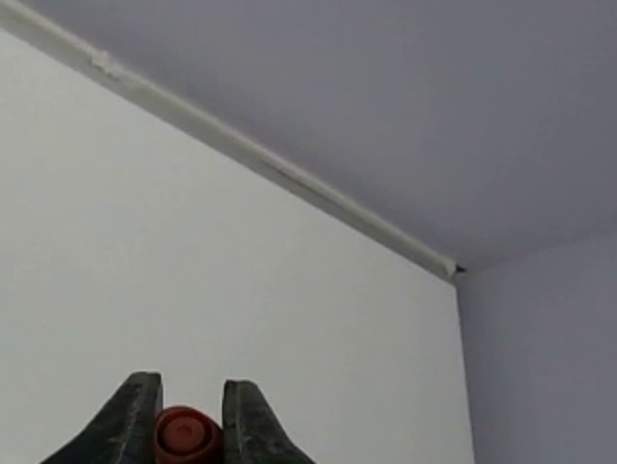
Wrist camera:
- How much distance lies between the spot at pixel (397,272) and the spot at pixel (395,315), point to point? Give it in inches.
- 2.0 inches
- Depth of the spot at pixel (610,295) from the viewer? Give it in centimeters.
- 84.3 centimeters
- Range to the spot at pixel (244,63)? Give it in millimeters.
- 566 millimeters
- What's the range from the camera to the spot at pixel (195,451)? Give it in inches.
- 4.5 inches
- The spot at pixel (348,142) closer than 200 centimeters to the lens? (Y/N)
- Y
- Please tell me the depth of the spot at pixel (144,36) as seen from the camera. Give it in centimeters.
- 53.2 centimeters
